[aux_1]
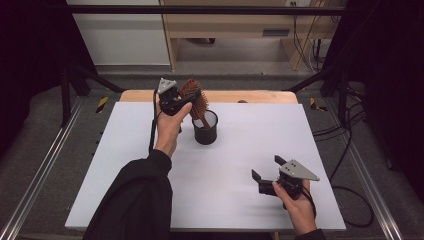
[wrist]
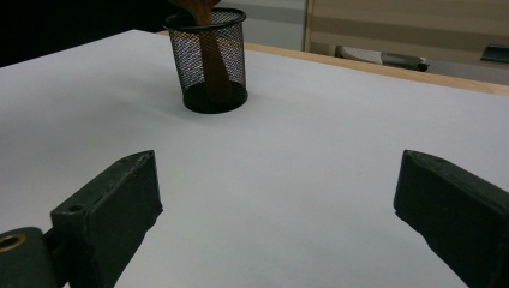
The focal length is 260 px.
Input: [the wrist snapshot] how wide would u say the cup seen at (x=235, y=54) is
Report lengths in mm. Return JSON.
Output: {"result_mm": 78}
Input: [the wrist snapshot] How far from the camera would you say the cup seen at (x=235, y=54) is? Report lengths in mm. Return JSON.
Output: {"result_mm": 287}
